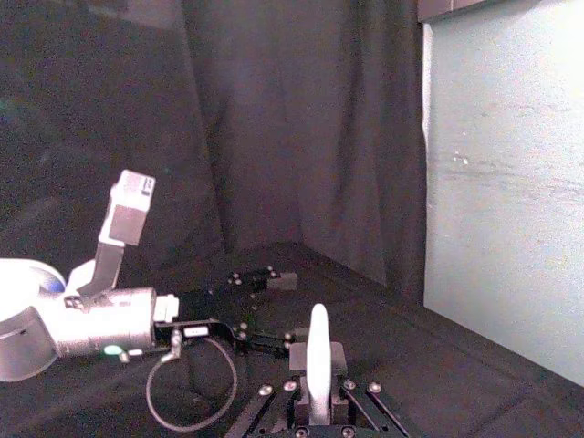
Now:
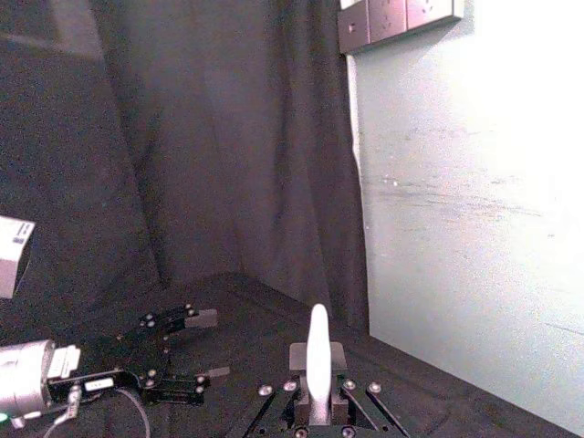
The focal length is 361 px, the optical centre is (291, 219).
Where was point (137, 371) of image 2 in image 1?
[229, 323]
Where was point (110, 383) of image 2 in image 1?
[205, 331]
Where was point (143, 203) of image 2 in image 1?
[213, 172]
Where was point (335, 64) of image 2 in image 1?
[410, 33]
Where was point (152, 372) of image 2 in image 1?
[244, 326]
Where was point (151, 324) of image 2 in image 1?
[238, 282]
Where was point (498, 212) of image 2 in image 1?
[582, 196]
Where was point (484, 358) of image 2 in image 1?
[549, 347]
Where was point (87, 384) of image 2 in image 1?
[186, 330]
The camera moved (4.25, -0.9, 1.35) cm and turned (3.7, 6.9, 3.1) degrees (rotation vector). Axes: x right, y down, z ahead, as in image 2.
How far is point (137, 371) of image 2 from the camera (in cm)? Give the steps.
Same point in image 1: (229, 323)
Lens distortion: small
Corrected for the turn = (229, 323) rotated by (-3.7, -6.9, -3.1) degrees = (188, 357)
Disparity in x = 188 - 137 = 51 px
Pixels from centre = 188 - 291 = -103 px
Depth = (focal length * move right - pixels from centre * move ahead) / disparity = (361 * 4.25 - (-103) * 1.35) / 51 = (1534.25 - (-139.05)) / 51 = 1673.3 / 51 = 32.8 cm
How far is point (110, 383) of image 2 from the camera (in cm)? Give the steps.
Same point in image 1: (205, 331)
Lens distortion: small
Corrected for the turn = (205, 331) rotated by (-3.7, -6.9, -3.1) degrees = (162, 368)
Disparity in x = 162 - 110 = 52 px
Pixels from centre = 162 - 291 = -129 px
Depth = (focal length * move right - pixels from centre * move ahead) / disparity = (361 * 4.25 - (-129) * 1.35) / 52 = (1534.25 - (-174.15)) / 52 = 1708.4 / 52 = 32.9 cm
